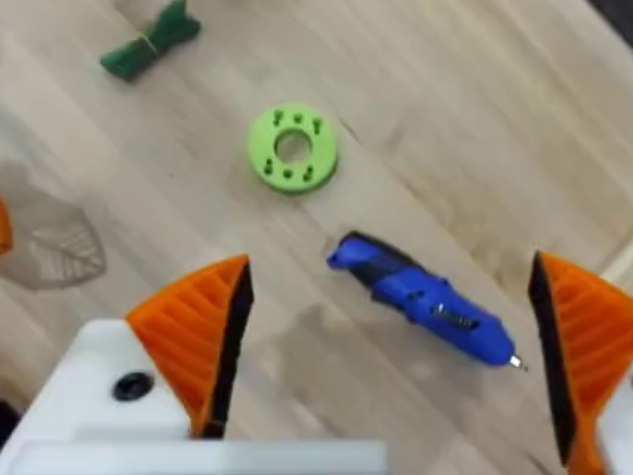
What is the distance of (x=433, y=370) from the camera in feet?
1.773

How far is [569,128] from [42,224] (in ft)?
1.802

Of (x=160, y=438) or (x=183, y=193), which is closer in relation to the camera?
(x=160, y=438)

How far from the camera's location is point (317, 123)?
0.552 metres

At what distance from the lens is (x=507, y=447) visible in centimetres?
53.4

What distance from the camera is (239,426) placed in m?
0.528

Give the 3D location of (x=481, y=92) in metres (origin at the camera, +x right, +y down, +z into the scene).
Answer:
(0.180, -0.159, 0.578)

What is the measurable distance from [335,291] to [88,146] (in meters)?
0.277

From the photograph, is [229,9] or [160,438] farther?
[229,9]

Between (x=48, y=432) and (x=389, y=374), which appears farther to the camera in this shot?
(x=389, y=374)

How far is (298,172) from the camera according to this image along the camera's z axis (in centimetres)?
53.6

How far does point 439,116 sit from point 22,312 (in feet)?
1.470

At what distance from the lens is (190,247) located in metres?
0.545

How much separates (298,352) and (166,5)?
0.374m

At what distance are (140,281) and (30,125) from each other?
0.181 m

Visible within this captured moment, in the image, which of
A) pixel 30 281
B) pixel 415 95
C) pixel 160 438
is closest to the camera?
pixel 160 438

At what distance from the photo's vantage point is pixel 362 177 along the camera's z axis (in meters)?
0.560

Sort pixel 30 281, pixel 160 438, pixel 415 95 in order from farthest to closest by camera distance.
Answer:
pixel 415 95, pixel 30 281, pixel 160 438

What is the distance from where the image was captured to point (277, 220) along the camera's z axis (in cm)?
55.1

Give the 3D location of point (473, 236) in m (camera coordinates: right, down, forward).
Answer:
(0.166, -0.001, 0.558)

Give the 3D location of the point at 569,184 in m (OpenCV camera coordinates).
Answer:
(0.279, -0.058, 0.570)

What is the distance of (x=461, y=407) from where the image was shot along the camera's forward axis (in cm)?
53.7

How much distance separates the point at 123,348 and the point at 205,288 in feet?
0.121
